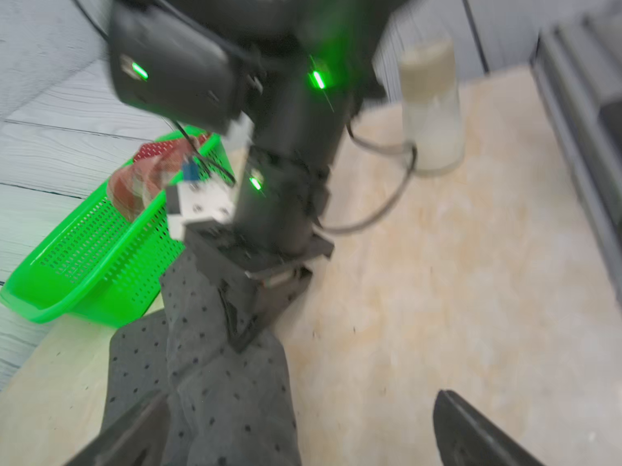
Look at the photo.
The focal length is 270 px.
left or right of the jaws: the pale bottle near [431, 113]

Confirmed: right.

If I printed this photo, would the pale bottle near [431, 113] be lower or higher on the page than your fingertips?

In the photo, the pale bottle near [431, 113] appears higher than the fingertips.

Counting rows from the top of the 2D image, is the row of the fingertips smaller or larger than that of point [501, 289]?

The row number is larger for the fingertips.

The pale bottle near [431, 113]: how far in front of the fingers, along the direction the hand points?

24 cm more.

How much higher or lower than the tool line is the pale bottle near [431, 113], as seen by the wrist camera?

Estimate: 7 cm up.

